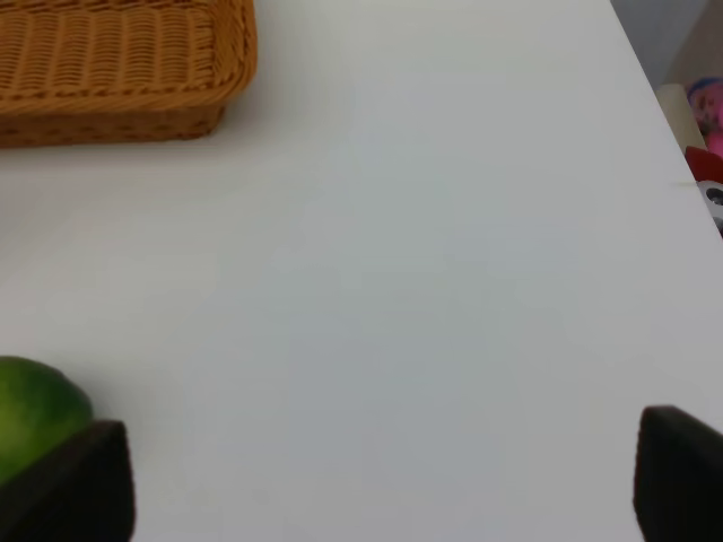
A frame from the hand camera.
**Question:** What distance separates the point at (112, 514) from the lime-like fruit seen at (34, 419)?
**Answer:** It comes to 23.3 centimeters.

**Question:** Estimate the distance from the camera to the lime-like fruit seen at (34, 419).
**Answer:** That's 31.5 centimeters.

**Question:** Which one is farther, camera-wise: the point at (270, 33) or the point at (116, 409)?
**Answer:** The point at (270, 33).

